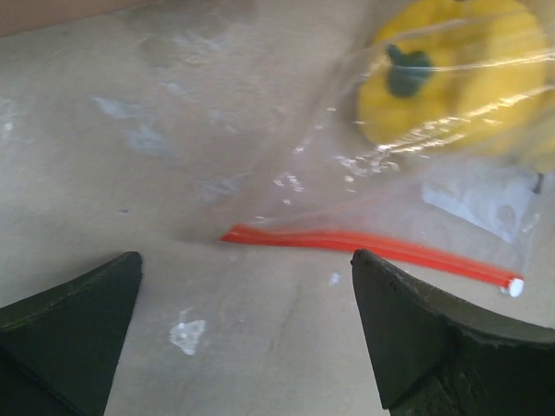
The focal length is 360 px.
1. Would shifting the gripper slightly leftward, as seen by the camera, bring it nearer to the orange strip at column 332, row 240?
no
2. If pixel rows were numbered from the bottom of the photo upward, which of the yellow pepper at column 457, row 82 or the orange strip at column 332, row 240 would sit on a lower-numbered row?
the orange strip
3. Suppose the yellow pepper at column 457, row 82 is centered in the frame; which way should the camera turn to center the orange strip at column 332, row 240 instead, right or left?
left
